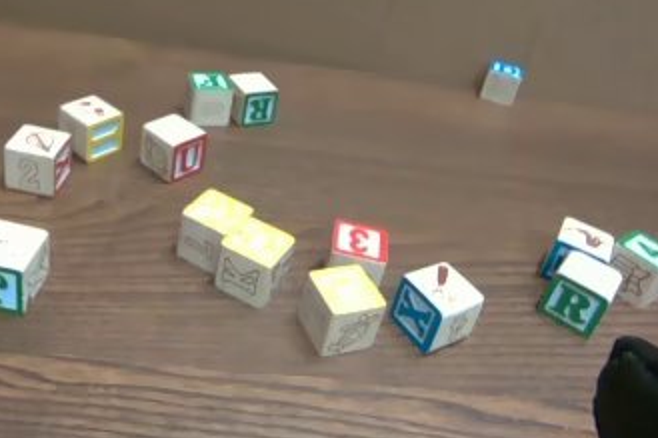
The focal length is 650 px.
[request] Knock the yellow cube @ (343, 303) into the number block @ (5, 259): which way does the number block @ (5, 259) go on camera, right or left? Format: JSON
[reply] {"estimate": "left"}
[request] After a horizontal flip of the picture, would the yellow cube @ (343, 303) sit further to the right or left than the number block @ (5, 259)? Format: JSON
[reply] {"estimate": "left"}
